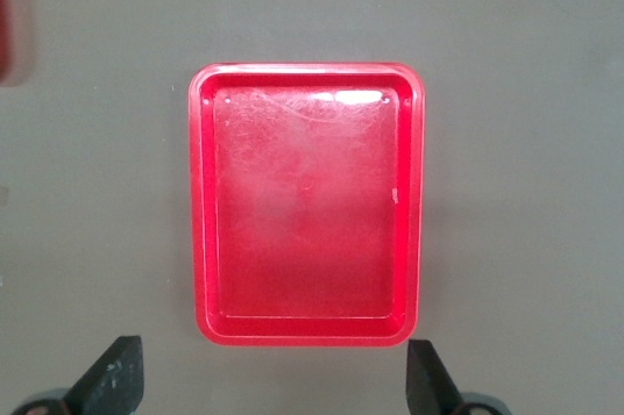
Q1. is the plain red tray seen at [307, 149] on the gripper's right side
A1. Yep.

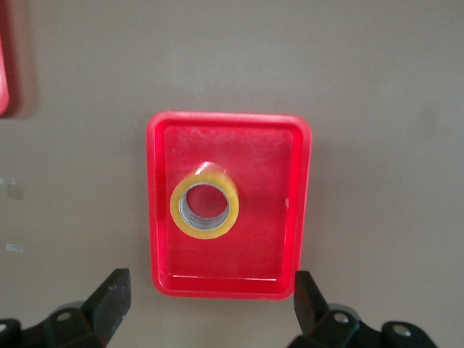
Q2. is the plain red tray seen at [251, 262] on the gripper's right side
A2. Yep.

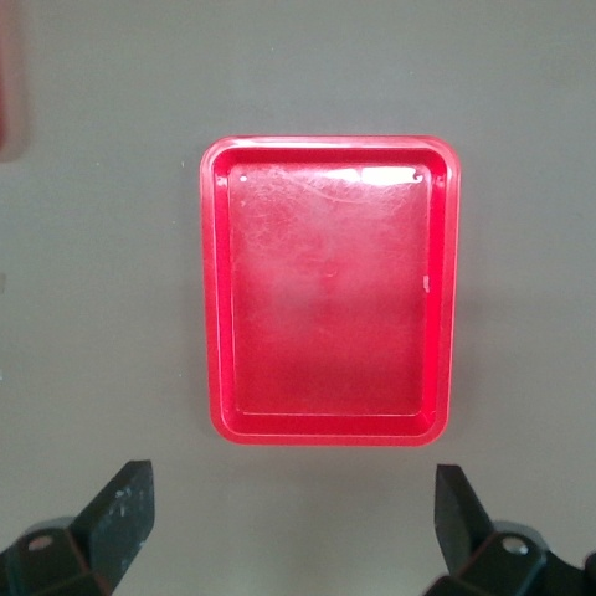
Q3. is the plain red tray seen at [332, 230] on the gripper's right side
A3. Yep.

